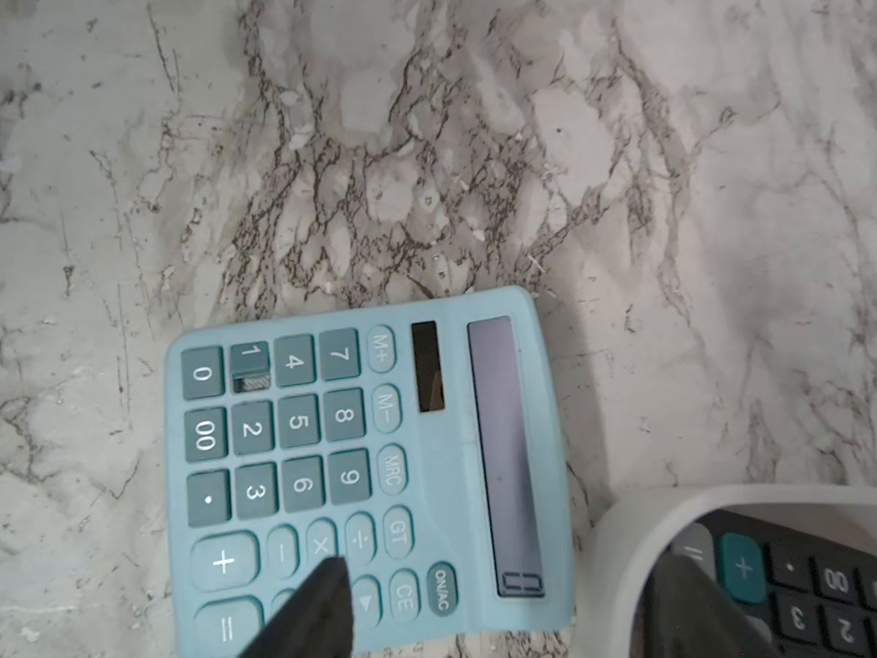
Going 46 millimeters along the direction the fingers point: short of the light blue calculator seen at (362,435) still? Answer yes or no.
Yes
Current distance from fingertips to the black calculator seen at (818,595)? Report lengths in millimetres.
Roughly 153 millimeters
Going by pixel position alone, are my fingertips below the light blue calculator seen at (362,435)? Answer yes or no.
Yes
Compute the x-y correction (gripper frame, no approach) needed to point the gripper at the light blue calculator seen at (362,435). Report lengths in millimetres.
Left: 50 millimeters and down: 30 millimeters
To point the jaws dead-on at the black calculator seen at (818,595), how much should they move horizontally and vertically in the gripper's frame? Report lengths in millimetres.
Right: 119 millimeters and down: 78 millimeters
